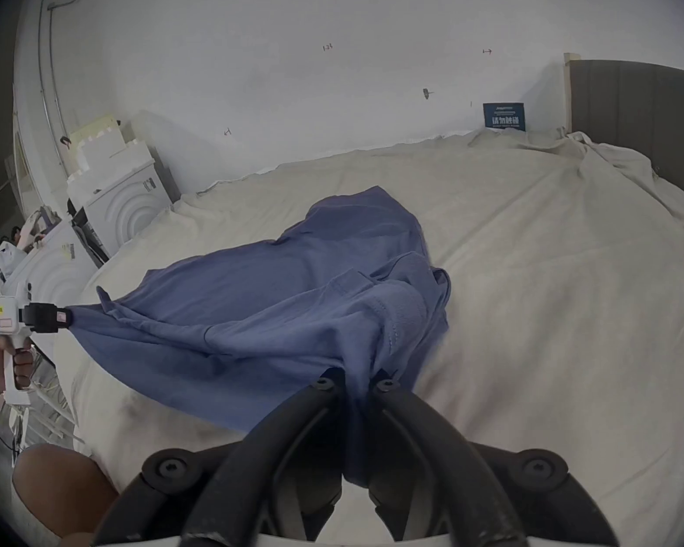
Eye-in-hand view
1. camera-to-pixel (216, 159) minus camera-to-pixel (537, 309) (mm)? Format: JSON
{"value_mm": 1002}
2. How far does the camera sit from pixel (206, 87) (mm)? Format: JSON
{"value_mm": 908}
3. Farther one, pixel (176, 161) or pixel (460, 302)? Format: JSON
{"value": "pixel (176, 161)"}
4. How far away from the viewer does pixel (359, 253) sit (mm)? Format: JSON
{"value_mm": 275}
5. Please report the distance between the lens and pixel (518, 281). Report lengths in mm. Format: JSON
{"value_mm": 218}
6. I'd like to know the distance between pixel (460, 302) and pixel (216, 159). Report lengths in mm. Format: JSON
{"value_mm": 1431}
